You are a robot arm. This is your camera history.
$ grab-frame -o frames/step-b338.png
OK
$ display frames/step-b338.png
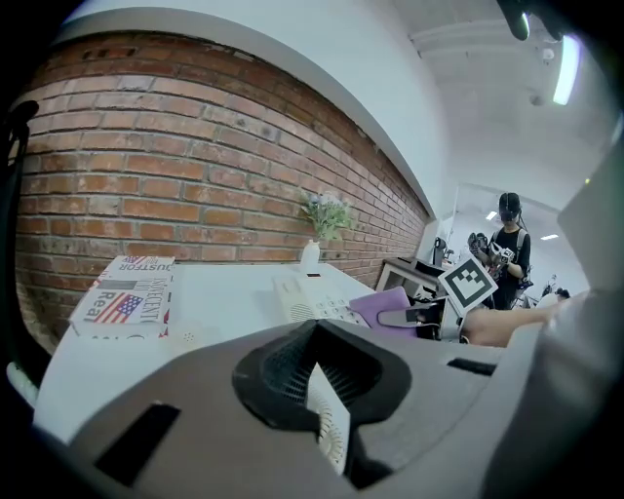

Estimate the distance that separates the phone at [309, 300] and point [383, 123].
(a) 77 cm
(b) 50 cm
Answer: a
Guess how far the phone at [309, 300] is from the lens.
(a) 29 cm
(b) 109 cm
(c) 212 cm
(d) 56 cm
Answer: a
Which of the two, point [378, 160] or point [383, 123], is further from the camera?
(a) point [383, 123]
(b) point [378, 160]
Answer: b
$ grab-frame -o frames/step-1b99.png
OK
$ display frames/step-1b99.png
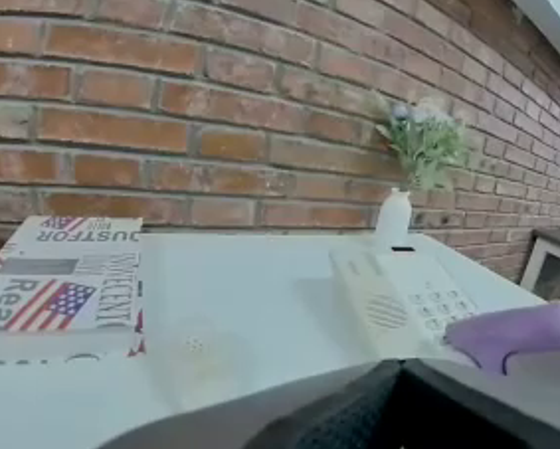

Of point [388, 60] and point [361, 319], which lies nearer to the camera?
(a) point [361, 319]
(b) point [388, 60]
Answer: a
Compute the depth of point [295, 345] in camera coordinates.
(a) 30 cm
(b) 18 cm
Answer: a
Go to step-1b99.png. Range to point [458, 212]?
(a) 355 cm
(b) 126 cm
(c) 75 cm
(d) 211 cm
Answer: c
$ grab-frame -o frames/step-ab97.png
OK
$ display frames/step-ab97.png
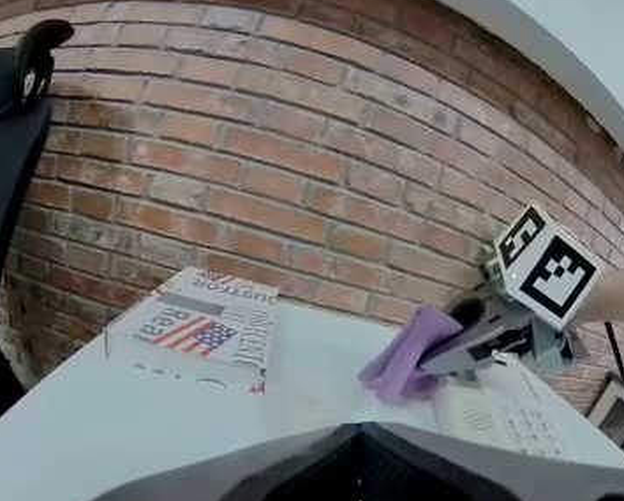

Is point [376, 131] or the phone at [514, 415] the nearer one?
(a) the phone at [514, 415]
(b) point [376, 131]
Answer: a
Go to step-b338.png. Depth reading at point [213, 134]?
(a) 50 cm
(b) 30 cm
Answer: b
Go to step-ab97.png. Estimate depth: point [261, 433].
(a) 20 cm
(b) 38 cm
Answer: a
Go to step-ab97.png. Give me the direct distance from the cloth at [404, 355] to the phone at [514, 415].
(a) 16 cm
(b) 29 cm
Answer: a
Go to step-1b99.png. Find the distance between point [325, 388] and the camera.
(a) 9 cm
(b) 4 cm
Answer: a
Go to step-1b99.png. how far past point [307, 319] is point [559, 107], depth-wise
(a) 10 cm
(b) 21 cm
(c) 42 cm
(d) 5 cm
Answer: c
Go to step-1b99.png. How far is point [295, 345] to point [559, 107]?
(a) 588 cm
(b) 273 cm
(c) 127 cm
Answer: c
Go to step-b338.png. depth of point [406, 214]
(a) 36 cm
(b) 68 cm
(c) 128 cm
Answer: c
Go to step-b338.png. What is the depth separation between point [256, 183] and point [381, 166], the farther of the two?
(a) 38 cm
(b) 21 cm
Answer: a
